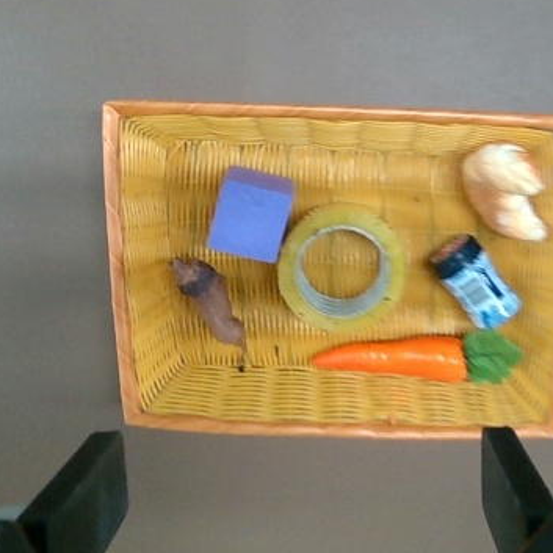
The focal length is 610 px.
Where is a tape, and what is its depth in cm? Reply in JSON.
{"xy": [339, 315], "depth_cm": 54.0}
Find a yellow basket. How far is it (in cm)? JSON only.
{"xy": [384, 160], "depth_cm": 55.8}
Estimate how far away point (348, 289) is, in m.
0.579
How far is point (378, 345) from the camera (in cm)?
57.5
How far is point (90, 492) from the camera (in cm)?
12.8
